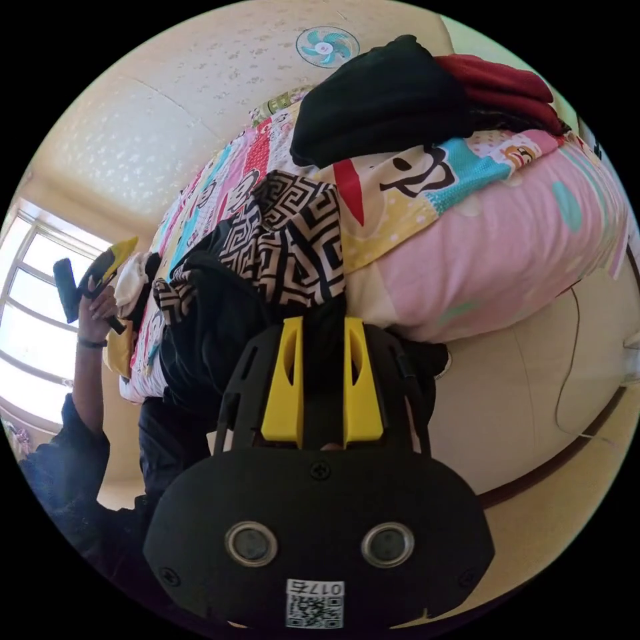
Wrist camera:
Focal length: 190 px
Q: Where along the depth axis is the spot at pixel (157, 321), counting from the camera?
a: 48.2 cm
b: 23.0 cm
A: a
Q: Can you tell how far the spot at pixel (253, 441) is from the camera?
a: 5.7 cm
b: 3.7 cm
A: a
Q: Estimate the extra distance from the camera to the spot at pixel (198, 220) compared with the spot at pixel (357, 278).
a: 41.9 cm
b: 92.0 cm
c: 19.1 cm
d: 201.8 cm
A: a
Q: How far away from the viewer does the spot at pixel (469, 323) sit?
a: 4.5 cm
b: 19.1 cm
c: 7.3 cm
d: 11.8 cm
A: b
Q: camera to the spot at pixel (393, 288) distance pls
a: 12.8 cm
b: 6.3 cm
c: 9.0 cm
d: 18.2 cm
A: d
Q: How far do you reckon the spot at pixel (393, 288) is from the spot at pixel (253, 441)?
a: 8.4 cm
b: 17.9 cm
A: b
